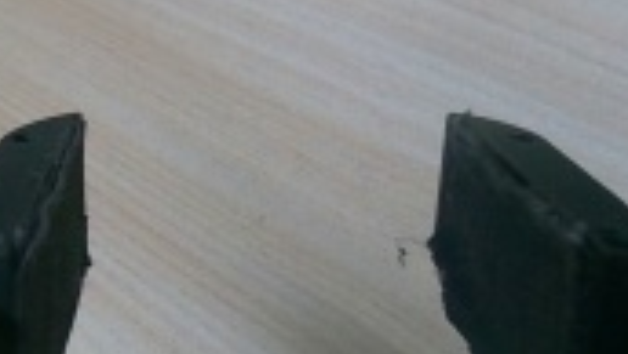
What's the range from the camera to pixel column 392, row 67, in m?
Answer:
0.168 metres
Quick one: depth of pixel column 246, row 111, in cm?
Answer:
17.3 centimetres
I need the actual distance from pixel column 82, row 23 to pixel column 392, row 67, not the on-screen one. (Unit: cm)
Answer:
8.1 centimetres
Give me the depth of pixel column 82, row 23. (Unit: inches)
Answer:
7.7 inches
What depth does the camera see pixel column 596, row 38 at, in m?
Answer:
0.160 metres
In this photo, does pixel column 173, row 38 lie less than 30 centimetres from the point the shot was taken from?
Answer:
yes
